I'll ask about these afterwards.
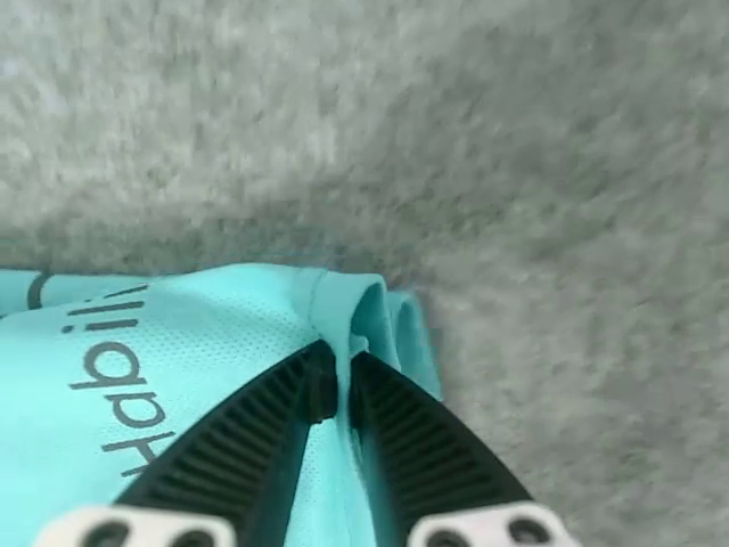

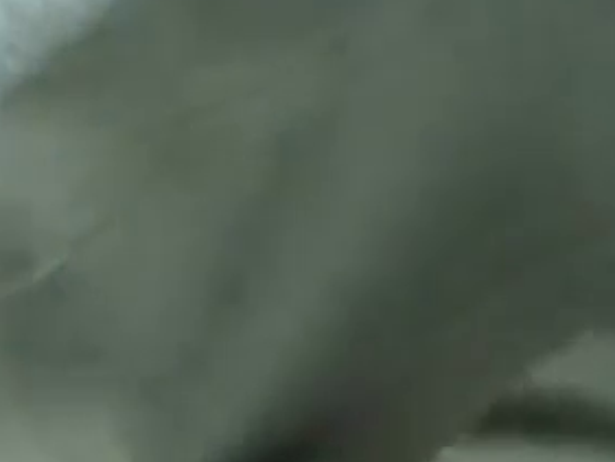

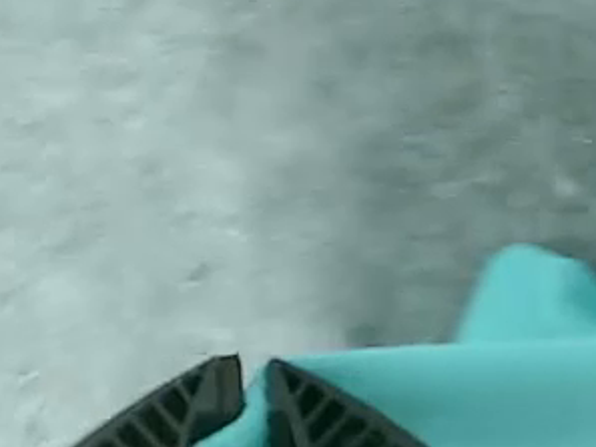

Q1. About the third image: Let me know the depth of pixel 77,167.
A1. approximately 27.6 cm

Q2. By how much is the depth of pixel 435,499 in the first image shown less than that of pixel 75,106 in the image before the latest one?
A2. 15.2 cm

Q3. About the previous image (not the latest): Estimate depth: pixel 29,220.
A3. approximately 23.7 cm

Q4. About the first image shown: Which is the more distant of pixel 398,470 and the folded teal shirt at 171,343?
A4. the folded teal shirt at 171,343

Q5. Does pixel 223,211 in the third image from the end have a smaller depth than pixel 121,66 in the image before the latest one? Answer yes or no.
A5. yes

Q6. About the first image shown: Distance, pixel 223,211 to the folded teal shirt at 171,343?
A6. approximately 4.0 cm

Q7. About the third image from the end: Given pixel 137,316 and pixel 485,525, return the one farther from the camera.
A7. pixel 137,316

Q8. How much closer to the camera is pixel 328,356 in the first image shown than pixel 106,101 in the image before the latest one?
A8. 10.5 cm

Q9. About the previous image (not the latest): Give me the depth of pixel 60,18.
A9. approximately 25.5 cm

